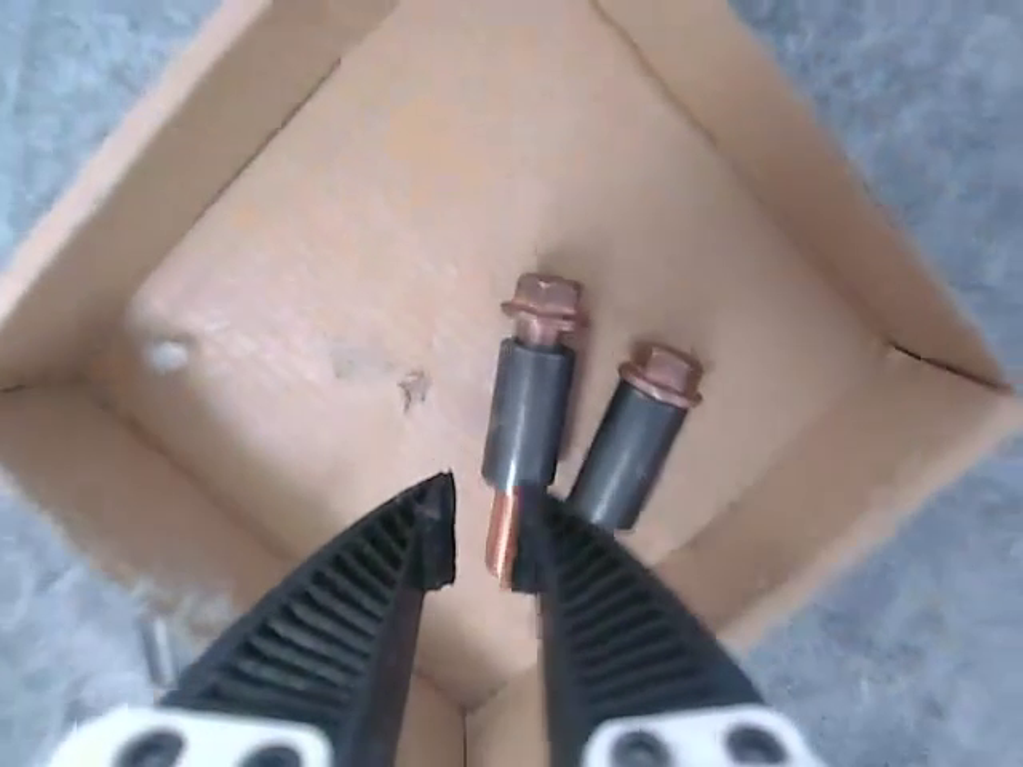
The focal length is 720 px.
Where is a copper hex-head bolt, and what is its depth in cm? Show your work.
Position in the image: (662, 371)
Edge pixels: (654, 398), (674, 348)
Apparent size = √((674 − 654)² + (398 − 348)²) = 54 px
Real size ≈ 1.2 cm
Distance = focal length × real size ÷ apparent size = 720 × 1.2 ÷ 54 = 16.0 cm
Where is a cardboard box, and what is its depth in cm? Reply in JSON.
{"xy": [317, 211], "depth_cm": 16.9}
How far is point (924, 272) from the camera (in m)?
0.14
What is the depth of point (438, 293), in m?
0.17
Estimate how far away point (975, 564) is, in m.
0.18
